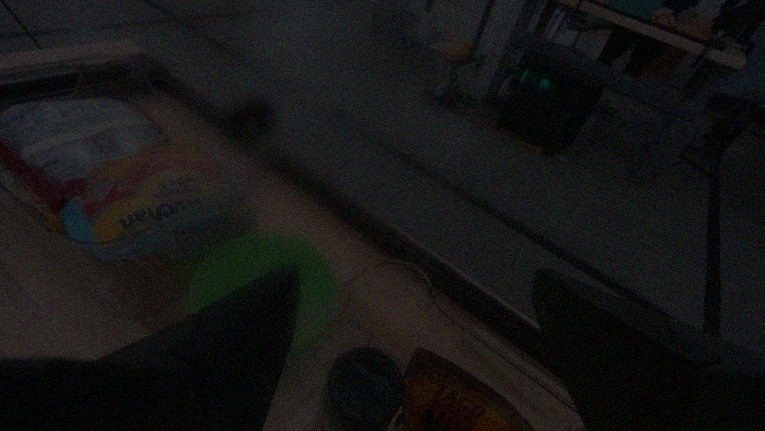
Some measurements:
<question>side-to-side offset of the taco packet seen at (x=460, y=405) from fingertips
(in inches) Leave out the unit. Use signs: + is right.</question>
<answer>1.6</answer>
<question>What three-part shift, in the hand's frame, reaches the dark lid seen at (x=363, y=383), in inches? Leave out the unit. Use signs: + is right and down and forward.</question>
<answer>(-0.8, 4.3, 3.0)</answer>
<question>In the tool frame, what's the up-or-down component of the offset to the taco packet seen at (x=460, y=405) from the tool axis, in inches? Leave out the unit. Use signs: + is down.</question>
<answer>5.9</answer>
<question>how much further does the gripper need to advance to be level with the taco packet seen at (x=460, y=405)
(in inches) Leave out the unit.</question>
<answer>3.9</answer>
